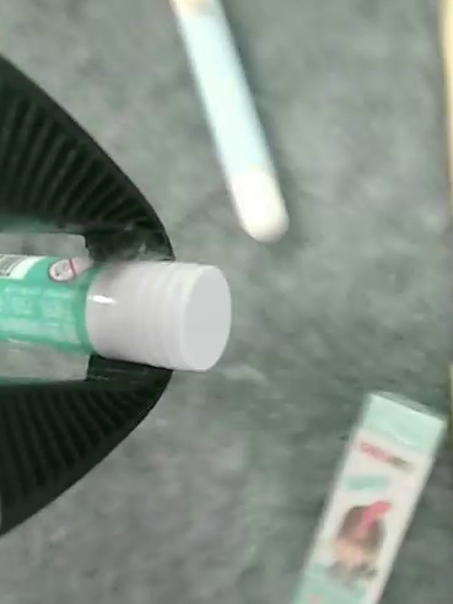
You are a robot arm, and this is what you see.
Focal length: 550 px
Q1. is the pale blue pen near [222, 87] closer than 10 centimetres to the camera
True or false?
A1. false

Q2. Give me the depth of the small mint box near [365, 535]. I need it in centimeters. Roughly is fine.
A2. 11 centimetres

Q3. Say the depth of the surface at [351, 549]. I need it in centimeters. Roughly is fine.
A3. 11 centimetres

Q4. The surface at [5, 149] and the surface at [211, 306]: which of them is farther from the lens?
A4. the surface at [211, 306]

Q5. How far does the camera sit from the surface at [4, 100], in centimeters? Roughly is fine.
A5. 8 centimetres

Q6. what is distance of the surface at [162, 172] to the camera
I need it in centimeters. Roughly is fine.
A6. 16 centimetres

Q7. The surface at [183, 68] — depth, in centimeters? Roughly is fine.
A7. 16 centimetres

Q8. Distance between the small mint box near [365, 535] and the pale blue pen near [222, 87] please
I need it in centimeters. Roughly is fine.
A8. 11 centimetres

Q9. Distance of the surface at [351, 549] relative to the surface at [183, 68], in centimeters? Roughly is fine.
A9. 13 centimetres

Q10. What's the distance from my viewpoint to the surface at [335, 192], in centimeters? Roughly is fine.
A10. 14 centimetres

